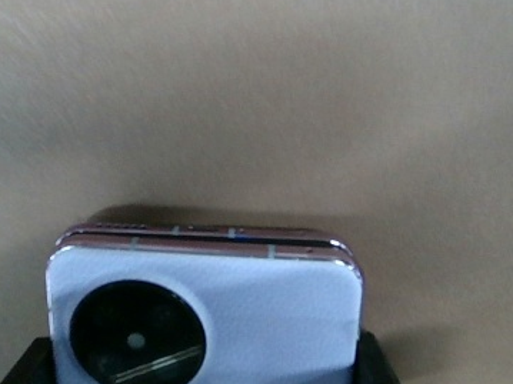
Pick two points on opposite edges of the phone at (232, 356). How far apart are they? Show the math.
Physical span: about 7.2 cm
Edge pixels: (55, 356), (353, 356)
Span in pixels = 353 - 55 = 298 px
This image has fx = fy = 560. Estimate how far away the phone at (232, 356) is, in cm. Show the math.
Depth = focal length * physical span / span in pixels = 560 * 7.2 / 298 = 13.5 cm
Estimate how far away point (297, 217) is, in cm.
13.8
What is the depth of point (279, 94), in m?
0.130
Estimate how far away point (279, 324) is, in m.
0.128
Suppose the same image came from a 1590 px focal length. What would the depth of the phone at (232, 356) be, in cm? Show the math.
Depth = focal length * physical span / span in pixels = 1590 * 7.2 / 298 = 38.4 cm
